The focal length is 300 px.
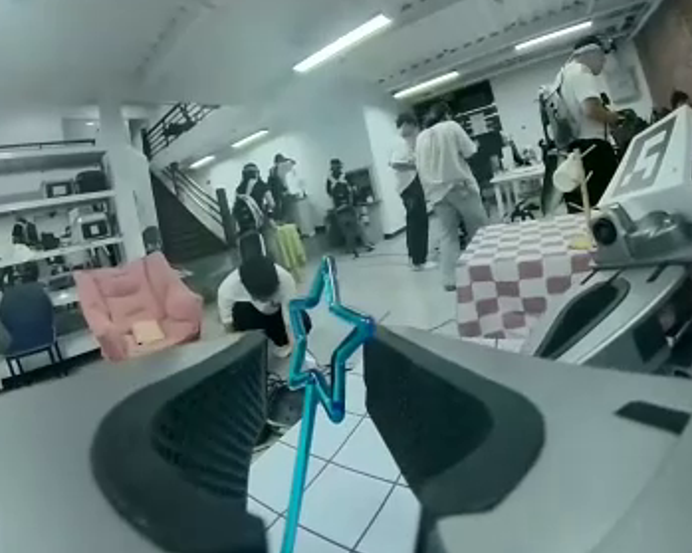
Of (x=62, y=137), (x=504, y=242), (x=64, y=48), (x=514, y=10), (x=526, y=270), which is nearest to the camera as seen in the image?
(x=526, y=270)

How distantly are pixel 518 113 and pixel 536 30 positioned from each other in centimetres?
154.9

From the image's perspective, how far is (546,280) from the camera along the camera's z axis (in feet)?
3.319

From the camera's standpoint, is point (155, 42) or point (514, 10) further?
point (514, 10)

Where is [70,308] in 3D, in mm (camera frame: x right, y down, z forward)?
(-2991, 557, 2633)

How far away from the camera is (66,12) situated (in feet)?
3.652

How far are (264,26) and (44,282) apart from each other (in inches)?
157.88

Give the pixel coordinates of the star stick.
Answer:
(300, 480)

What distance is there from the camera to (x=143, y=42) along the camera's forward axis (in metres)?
1.913

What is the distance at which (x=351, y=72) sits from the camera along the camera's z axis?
400.3 centimetres

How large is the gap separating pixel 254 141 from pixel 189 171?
1591mm

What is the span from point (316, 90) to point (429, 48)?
194.5 cm

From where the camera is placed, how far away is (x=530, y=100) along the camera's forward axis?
4358mm

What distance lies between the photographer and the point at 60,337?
2.180 metres

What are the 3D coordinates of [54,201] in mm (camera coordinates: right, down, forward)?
(-2369, -455, 1748)

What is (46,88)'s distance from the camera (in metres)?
1.821

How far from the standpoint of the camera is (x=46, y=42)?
1.304m

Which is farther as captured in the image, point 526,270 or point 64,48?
point 64,48
